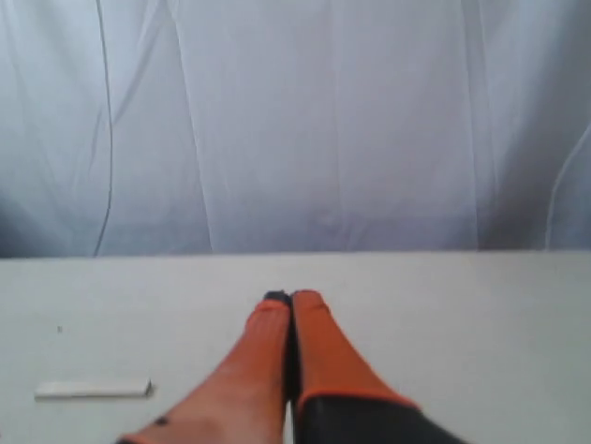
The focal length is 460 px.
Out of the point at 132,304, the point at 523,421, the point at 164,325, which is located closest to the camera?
the point at 523,421

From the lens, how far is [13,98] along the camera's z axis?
0.812m

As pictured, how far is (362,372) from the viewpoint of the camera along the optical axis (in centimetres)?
8.2

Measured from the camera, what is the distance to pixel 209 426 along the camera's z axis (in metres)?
0.063

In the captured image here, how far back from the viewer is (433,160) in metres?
0.764

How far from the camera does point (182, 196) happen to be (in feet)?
2.796

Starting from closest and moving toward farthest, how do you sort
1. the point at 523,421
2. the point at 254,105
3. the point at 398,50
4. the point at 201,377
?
the point at 523,421 → the point at 201,377 → the point at 398,50 → the point at 254,105

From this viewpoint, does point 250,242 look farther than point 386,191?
Yes

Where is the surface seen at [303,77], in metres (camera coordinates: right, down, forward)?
(0.014, -0.233, 0.733)

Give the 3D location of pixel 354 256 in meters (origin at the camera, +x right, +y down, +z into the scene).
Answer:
(0.090, 0.052, 0.710)

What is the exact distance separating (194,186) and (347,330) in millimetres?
435

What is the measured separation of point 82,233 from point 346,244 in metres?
0.517

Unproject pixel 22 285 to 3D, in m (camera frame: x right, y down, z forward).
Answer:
(-0.404, 0.093, 0.695)

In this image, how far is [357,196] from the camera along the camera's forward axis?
2.638 ft

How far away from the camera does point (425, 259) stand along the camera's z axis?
0.687 metres

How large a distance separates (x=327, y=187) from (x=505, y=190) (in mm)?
294

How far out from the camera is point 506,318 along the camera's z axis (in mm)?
536

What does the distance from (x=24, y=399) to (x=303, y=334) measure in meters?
0.477

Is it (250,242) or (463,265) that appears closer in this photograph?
(463,265)

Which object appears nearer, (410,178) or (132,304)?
(132,304)

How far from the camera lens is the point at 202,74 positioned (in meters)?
0.751

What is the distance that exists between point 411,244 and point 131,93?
552mm

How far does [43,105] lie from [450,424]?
798mm
